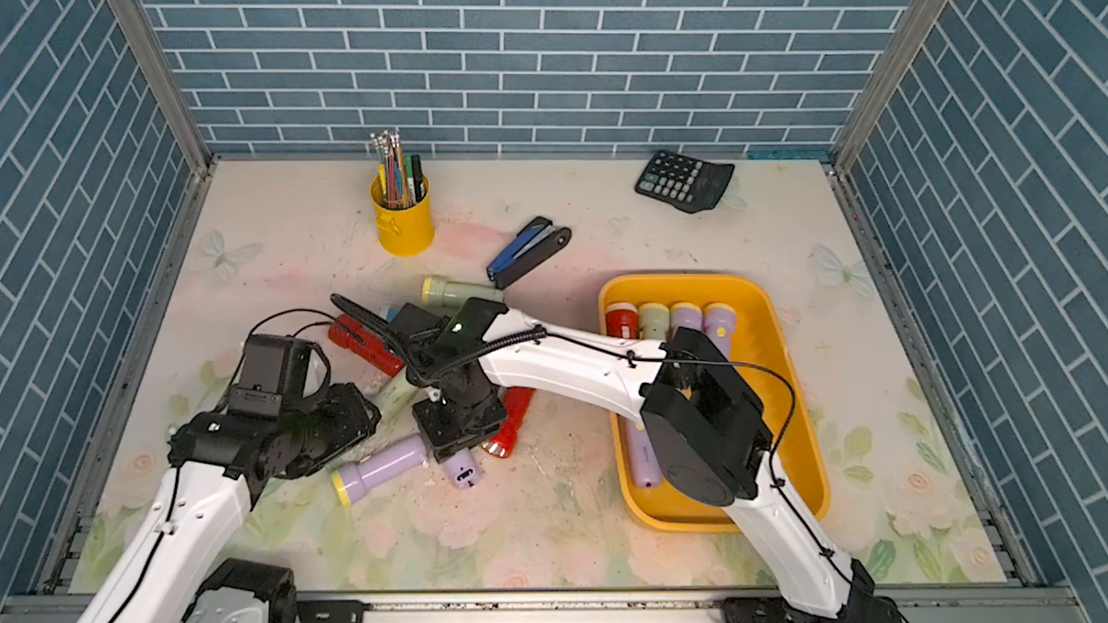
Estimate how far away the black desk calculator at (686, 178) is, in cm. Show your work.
Opposite edges: (649, 159), (723, 196)
Real span ≈ 14.5 cm
Span in pixels = √((723 - 649)² + (196 - 159)²) = 83 px
Focal length ≈ 670 px
Distance = focal length × real span / span in pixels = 670 × 14.5 / 83 = 117.0 cm
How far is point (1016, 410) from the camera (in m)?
0.86
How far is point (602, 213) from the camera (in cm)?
117.1
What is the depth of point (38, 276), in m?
0.83
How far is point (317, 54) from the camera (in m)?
1.11
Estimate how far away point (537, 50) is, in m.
1.11
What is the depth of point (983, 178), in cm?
92.9
